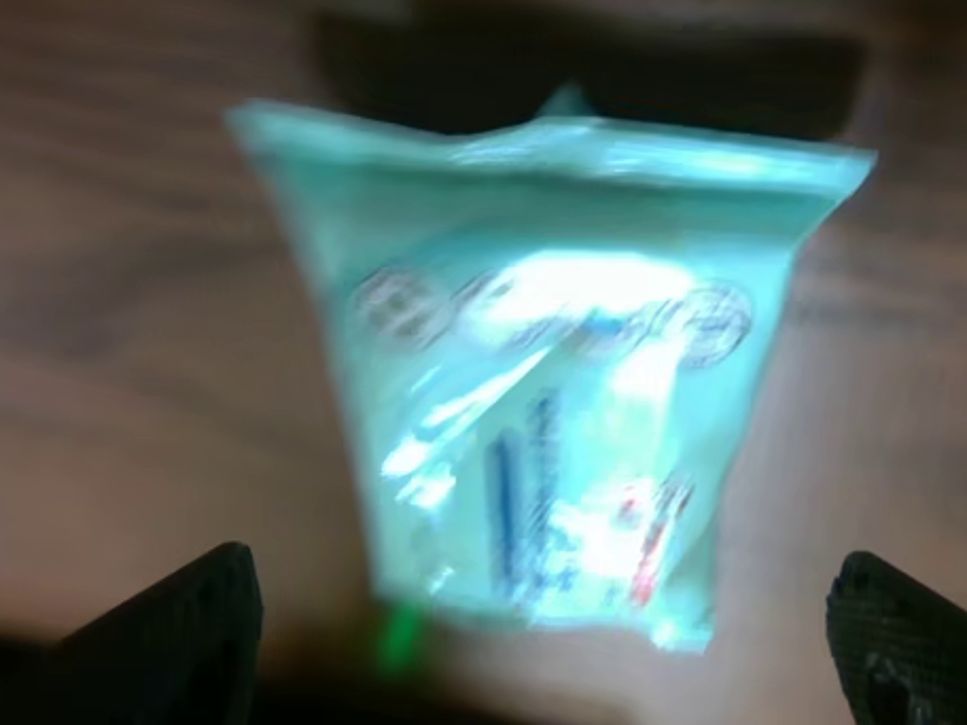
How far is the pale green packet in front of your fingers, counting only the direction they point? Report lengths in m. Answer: About 0.024 meters.
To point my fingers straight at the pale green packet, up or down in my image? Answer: Up.
